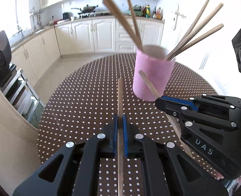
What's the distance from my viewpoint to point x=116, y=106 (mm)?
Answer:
Approx. 220 mm.
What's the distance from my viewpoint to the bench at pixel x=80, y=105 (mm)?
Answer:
Approx. 220 mm.
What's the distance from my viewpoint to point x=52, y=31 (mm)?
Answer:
Approx. 1287 mm.
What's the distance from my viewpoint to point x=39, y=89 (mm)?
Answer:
Approx. 1179 mm.
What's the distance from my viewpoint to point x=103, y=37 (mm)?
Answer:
Approx. 1535 mm.
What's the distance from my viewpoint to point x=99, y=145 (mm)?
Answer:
Approx. 73 mm.
